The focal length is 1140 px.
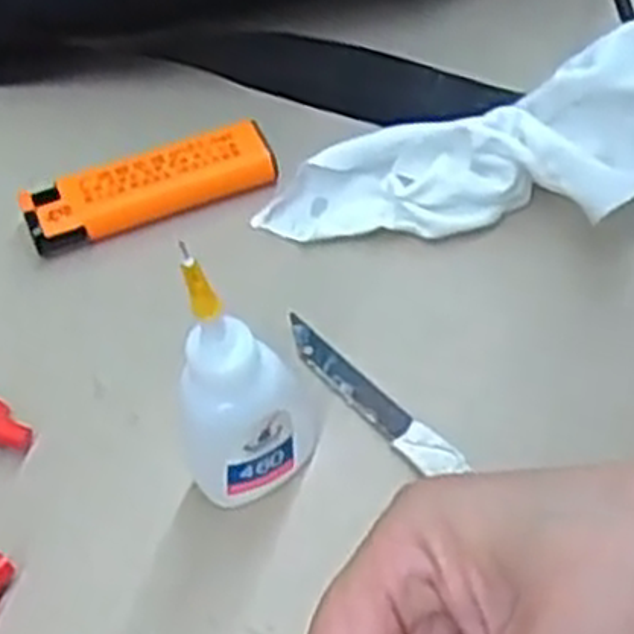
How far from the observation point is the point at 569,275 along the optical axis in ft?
1.141

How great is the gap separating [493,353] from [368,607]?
0.114m

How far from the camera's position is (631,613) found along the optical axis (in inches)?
8.42

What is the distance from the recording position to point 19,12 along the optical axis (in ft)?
1.348

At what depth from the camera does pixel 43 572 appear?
1.008 ft

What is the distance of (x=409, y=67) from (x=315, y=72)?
0.034 m

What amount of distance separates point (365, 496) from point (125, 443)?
72 millimetres

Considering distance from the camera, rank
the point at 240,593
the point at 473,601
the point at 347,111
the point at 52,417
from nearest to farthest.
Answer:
the point at 473,601 < the point at 240,593 < the point at 52,417 < the point at 347,111

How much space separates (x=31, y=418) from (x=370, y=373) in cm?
9.9

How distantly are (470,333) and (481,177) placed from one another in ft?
0.171

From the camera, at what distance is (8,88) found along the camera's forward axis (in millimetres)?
418

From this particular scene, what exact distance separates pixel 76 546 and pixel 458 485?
12.0 centimetres

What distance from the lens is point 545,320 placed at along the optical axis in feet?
1.108

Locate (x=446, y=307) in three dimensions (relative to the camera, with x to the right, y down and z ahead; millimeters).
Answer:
(39, -3, 341)

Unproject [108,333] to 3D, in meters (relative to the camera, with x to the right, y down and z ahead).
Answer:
(-0.063, 0.005, 0.347)

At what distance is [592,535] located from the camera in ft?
0.742

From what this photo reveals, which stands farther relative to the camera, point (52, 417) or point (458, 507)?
point (52, 417)

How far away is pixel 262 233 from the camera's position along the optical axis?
363mm

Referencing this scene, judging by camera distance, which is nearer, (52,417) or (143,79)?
(52,417)

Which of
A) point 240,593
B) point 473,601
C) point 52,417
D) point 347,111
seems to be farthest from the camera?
point 347,111

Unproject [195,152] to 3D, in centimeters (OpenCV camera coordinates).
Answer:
(-4.0, -5.4, 37.1)

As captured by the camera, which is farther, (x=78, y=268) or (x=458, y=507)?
(x=78, y=268)

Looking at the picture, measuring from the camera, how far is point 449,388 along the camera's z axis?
1.066 feet
